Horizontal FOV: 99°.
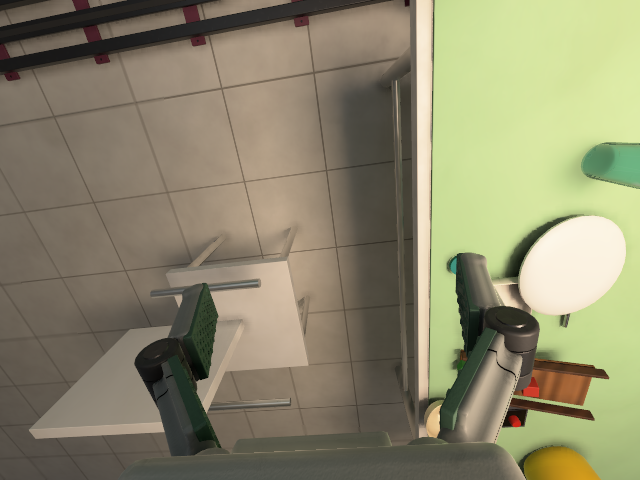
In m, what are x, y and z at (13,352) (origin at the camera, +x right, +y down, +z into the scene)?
(-2.155, 0.791, 1.907)

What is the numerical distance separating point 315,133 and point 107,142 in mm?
1026

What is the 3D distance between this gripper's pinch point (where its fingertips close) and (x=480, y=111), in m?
0.59

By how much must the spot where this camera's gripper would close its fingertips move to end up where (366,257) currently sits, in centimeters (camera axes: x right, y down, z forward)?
(25.4, 7.1, 135.7)

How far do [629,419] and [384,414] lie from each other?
4.670 feet

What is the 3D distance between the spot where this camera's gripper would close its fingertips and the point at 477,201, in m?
0.60

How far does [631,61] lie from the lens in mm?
511

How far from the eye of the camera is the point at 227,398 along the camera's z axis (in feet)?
6.54

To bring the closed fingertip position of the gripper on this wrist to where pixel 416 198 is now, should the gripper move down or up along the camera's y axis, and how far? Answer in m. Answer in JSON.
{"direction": "up", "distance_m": 0.125}

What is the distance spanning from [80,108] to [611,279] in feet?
6.78

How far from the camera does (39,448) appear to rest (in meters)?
2.33

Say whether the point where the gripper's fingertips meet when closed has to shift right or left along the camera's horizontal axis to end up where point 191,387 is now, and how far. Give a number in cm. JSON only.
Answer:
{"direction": "left", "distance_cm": 4.7}

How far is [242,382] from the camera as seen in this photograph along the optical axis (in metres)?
1.93

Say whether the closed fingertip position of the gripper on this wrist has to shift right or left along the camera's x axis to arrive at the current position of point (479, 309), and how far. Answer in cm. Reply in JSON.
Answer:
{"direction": "right", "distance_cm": 5.5}

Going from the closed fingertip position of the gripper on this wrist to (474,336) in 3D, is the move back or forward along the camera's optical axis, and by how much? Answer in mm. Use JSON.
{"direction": "back", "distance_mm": 50}

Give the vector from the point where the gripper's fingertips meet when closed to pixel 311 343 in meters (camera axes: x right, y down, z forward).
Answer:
(-0.061, 0.647, 1.608)

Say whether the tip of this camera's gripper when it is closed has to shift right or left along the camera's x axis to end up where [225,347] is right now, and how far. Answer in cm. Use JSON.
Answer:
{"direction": "left", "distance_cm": 34.3}

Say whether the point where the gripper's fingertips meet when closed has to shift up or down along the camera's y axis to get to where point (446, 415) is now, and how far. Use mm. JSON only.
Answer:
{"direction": "down", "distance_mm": 18}

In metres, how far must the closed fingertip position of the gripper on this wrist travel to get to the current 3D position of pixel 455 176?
0.56

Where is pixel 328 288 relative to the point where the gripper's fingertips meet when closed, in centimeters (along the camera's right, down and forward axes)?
(4.5, 26.0, 144.4)
